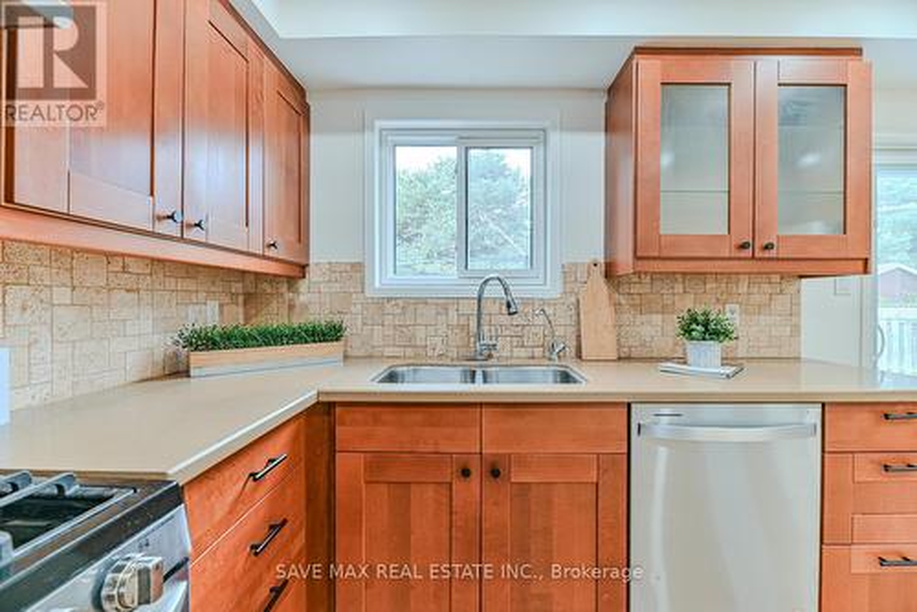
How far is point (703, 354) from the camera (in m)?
1.96
